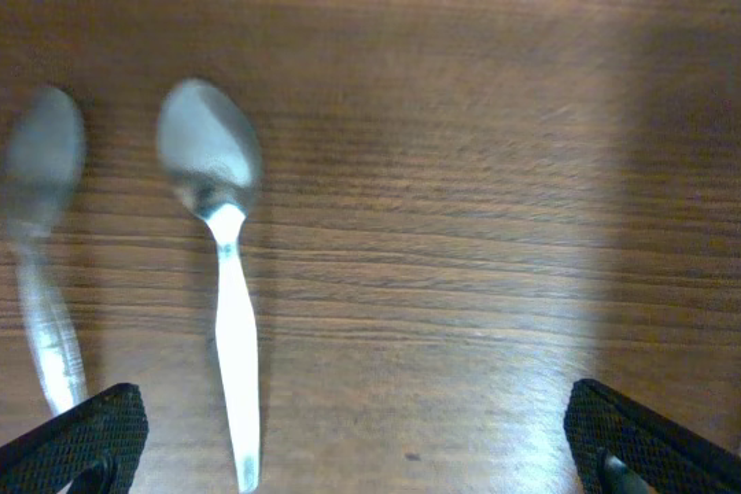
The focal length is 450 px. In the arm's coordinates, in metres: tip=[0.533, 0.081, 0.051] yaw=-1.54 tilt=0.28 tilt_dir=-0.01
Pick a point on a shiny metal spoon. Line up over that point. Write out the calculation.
Shiny metal spoon: pixel (36, 176)
Spot straight below the gripper: (355, 321)
Gap right in the image ≈ -0.089 m
Gap up in the image ≈ 0.047 m
Image right, in the arm's axes = (cos(yaw), sin(yaw)) = (cos(-1.54), sin(-1.54)) = (0.031, -1.000)
Image up, in the arm's axes = (-sin(yaw), cos(yaw)) = (1.000, 0.031)
Move = gap right × image right + gap up × image up = -0.089 × (0.031, -1.000) + 0.047 × (1.000, 0.031) = (0.044, 0.090) m
Goal = tip + move = (0.533, 0.081) + (0.044, 0.090) = (0.577, 0.171) m
Length of the move = √(0.044² + 0.090²) = 0.100 m
Lined up before the move (within 0.02 m)? 0.100 ≥ 0.02, so no
